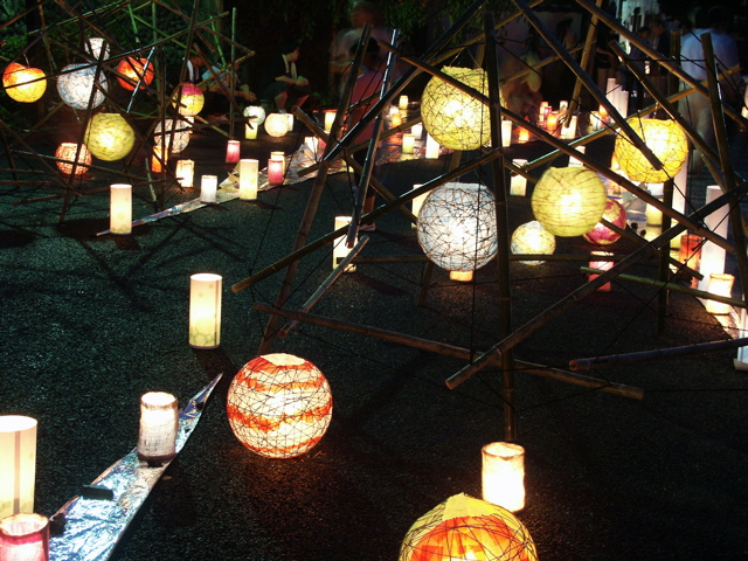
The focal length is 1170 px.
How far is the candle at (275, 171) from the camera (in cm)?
965.9
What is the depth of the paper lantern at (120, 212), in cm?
726.0
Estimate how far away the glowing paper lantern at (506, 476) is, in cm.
350.0
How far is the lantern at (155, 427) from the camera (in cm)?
366.1
